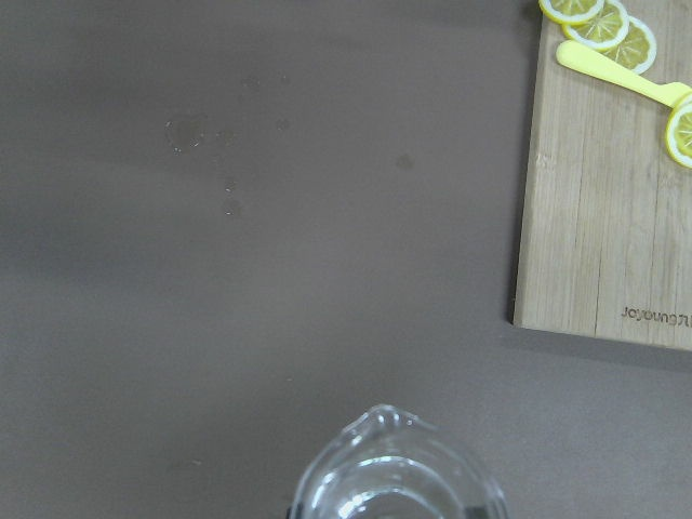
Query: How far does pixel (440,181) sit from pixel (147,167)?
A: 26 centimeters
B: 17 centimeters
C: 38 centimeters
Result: A
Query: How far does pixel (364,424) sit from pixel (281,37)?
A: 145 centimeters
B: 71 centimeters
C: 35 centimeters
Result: C
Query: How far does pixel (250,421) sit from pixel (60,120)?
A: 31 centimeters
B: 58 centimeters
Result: A
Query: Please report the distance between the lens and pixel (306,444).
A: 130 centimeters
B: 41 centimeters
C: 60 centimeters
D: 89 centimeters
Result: B
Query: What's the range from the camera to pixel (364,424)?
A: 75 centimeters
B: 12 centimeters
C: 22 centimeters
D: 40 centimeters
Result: D
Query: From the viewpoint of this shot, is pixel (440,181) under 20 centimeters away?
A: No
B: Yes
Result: A
